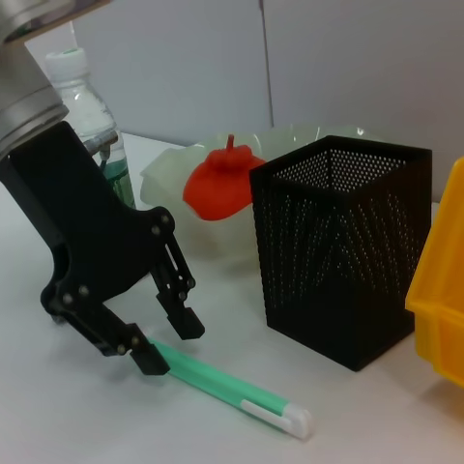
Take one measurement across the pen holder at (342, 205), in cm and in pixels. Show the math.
True size ≈ 13.6 cm
Opposite edges: (341, 137), (341, 362)
Size in the image = 362 - 137 = 225 px
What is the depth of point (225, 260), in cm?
47.3
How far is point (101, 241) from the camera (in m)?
0.292
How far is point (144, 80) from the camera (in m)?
0.810
